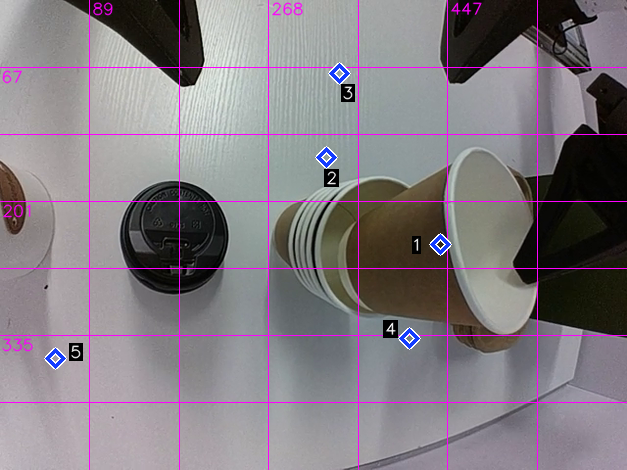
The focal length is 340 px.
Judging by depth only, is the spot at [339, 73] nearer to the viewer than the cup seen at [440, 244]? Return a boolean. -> false
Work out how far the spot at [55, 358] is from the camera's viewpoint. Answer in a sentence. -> The spot at [55, 358] lies at roughly 24.3 centimetres from the camera.
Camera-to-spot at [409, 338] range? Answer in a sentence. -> From where the picture was taken, the spot at [409, 338] is about 38.8 centimetres away.
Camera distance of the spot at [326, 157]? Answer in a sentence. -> The scene depth at the spot at [326, 157] is 34.6 centimetres.
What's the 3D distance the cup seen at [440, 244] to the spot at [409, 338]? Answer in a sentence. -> Taking depth into account, the cup seen at [440, 244] and the spot at [409, 338] are 30.0 centimetres apart.
